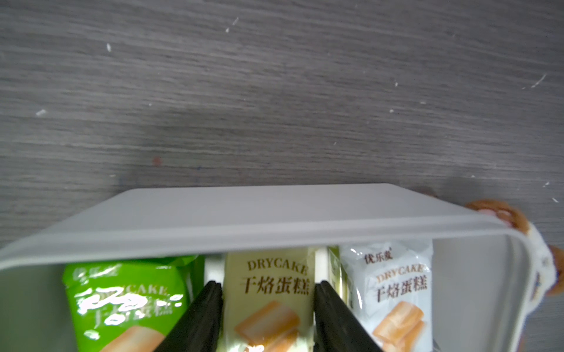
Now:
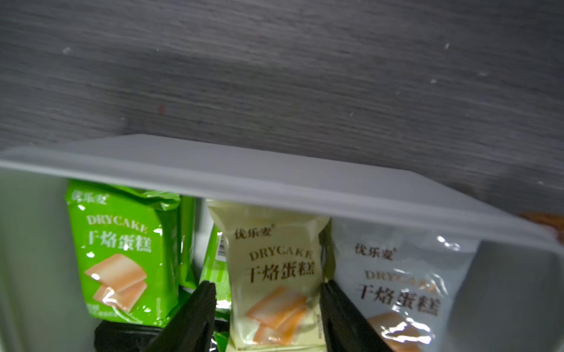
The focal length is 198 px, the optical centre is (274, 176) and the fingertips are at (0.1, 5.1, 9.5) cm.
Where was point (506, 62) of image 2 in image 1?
[436, 93]
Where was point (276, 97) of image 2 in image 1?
[270, 137]
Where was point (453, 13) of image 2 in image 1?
[396, 61]
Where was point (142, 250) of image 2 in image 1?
[162, 314]
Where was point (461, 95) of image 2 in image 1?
[412, 119]
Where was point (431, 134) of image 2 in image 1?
[397, 151]
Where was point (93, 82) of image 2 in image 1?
[75, 143]
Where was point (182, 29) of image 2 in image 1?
[175, 84]
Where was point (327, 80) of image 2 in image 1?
[312, 118]
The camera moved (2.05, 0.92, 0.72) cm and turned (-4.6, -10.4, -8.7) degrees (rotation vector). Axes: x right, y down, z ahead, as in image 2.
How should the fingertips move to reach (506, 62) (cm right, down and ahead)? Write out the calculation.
In image 1: (436, 93)
Lens distortion: small
Without the rotation = (436, 93) rotated by (4.6, 10.4, 8.7) degrees = (532, 89)
Disparity in y = 89 − 62 = 27 px
Pixels from centre = 89 − 176 = -87 px
Depth = (focal length × move down − pixels from centre × move ahead) / disparity = (198 × 0.92 − (-87) × 0.72) / 27 = (182.16 − (-62.64)) / 27 = 244.8 / 27 = 9.1 cm
Right of the camera ≈ 10.7 cm
Down from the camera ≈ -4.9 cm
From the fingertips = (right, down, depth) − fingertips = (10.7, -4.9, 9.1) − (0.1, 5.1, 9.5) = (10.6, -10.0, -0.4) cm
Between the fingers? no
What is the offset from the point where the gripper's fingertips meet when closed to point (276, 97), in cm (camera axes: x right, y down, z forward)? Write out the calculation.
In image 1: (270, 137)
Lens distortion: small
Without the rotation = (270, 137) rotated by (4.6, 10.4, 8.7) degrees = (314, 122)
Disparity in x = 314 − 276 = 38 px
Pixels from centre = 314 − 274 = 40 px
Depth = (focal length × move right − pixels from centre × move ahead) / disparity = (198 × 2.05 − 40 × 0.72) / 38 = (405.9 − 28.8) / 38 = 377.1 / 38 = 9.9 cm
Right of the camera ≈ 0.1 cm
Down from the camera ≈ -3.7 cm
From the fingertips = (right, down, depth) − fingertips = (0.1, -3.7, 9.9) − (0.1, 5.1, 9.5) = (0.0, -8.8, 0.4) cm
Between the fingers? no
